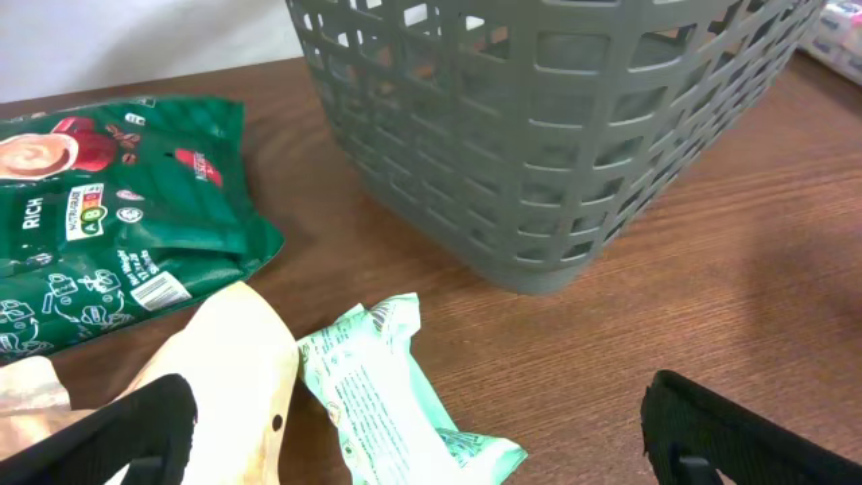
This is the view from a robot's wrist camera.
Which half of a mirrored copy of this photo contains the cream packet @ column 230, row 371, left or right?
right
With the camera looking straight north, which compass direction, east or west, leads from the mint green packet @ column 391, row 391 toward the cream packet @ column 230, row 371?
west
